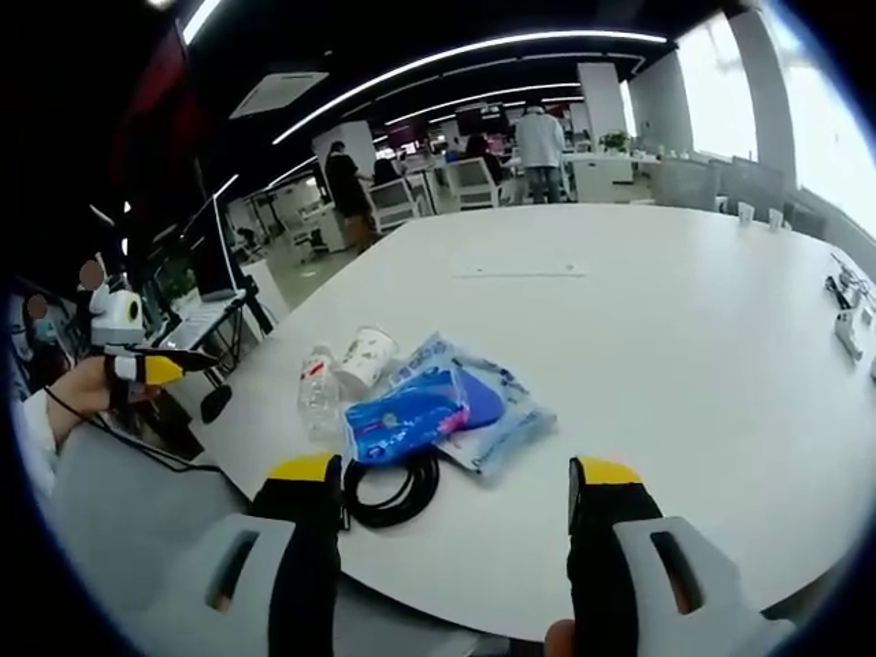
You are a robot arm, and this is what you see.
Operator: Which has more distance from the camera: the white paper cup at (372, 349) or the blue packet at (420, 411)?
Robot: the white paper cup
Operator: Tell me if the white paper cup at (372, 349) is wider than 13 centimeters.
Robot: no
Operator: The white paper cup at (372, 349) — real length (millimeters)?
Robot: 95 millimeters
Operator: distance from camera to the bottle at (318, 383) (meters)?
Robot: 0.367 meters
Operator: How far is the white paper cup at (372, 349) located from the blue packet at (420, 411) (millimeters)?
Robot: 131 millimeters
